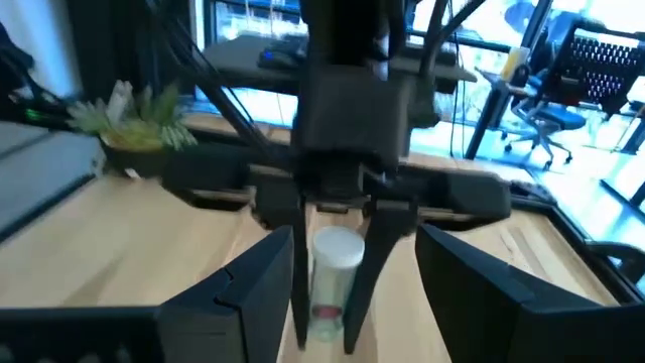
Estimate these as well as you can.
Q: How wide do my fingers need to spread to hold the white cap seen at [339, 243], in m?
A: Somewhere near 0.026 m.
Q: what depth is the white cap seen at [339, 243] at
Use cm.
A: Somewhere near 16.3 cm.
